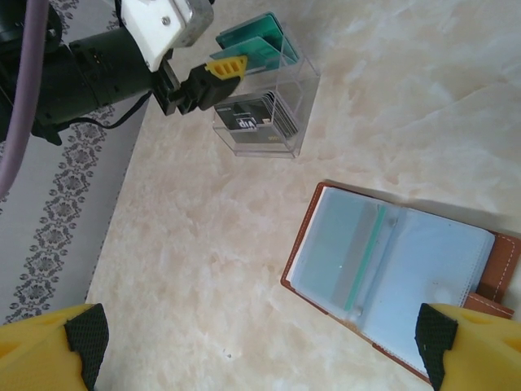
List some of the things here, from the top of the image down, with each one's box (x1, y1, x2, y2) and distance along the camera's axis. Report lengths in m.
clear plastic box: [213, 25, 320, 158]; 0.327 m
brown leather card holder: [281, 182, 521, 382]; 0.189 m

